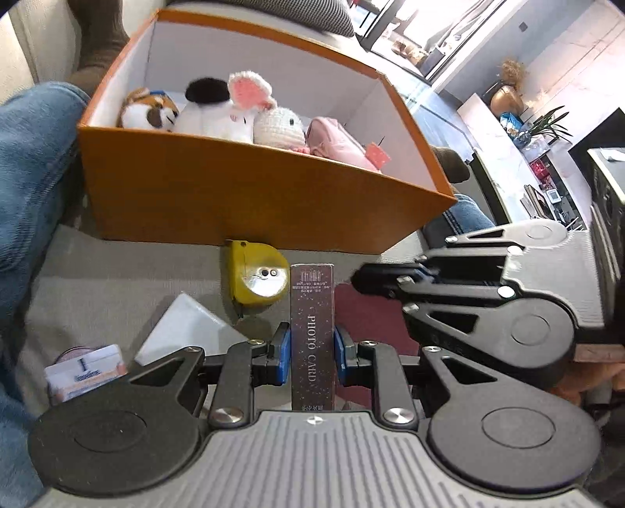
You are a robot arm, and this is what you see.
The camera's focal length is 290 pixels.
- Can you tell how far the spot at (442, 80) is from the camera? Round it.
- 203 cm
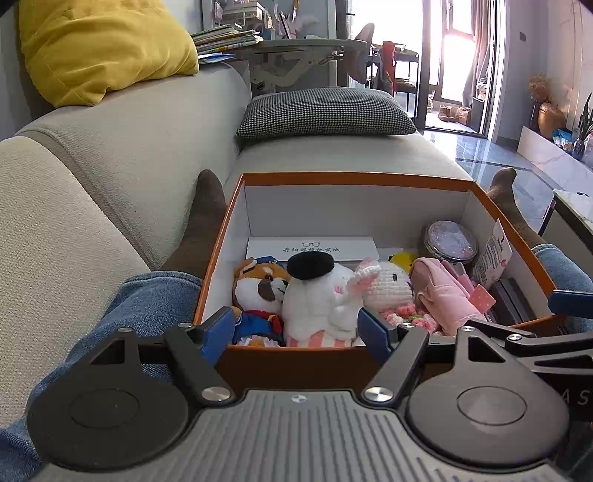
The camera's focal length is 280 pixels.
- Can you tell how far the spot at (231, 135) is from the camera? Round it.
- 63 cm
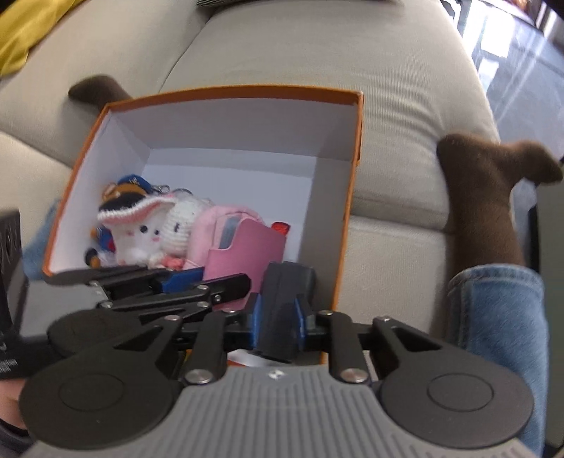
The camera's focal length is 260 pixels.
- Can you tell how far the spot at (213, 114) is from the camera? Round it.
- 23 cm
